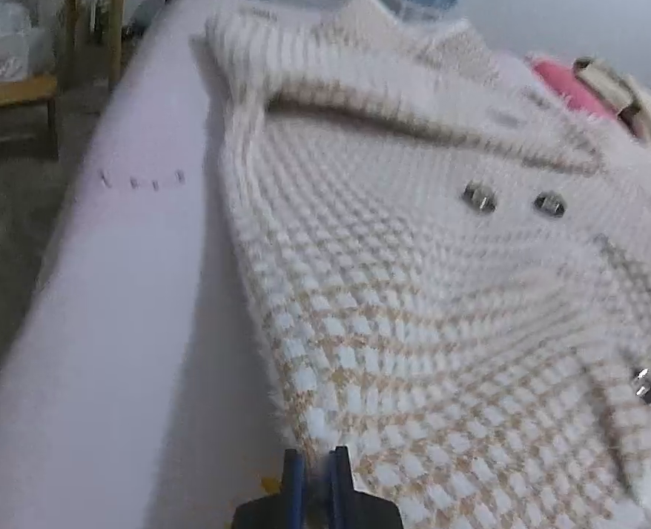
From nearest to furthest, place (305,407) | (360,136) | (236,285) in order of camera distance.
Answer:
1. (305,407)
2. (236,285)
3. (360,136)

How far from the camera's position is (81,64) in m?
1.285

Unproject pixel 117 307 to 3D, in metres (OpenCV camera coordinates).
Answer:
(-0.094, 0.017, 0.191)

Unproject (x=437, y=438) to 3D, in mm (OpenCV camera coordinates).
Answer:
(42, 62, 155)

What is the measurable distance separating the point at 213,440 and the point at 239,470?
0.016m

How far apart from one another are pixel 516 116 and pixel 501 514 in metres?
0.402

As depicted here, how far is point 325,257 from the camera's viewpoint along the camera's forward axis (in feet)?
0.687

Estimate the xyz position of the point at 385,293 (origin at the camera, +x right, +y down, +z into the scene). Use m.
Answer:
(0.026, 0.012, 0.198)

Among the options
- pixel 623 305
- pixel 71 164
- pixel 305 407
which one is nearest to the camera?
pixel 305 407

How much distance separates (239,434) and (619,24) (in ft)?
7.867

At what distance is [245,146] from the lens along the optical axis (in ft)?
0.894

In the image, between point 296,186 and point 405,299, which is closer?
point 405,299

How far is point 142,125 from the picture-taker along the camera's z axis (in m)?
0.288

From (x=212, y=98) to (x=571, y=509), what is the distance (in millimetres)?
343

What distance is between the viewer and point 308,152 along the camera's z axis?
11.45 inches

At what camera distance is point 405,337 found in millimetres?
185

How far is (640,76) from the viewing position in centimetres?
183.7

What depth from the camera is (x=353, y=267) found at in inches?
8.15

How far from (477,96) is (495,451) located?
1.241 ft

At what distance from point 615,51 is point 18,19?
2.456m

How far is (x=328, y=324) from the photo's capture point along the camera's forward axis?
174 mm

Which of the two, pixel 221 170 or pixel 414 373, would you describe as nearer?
pixel 414 373
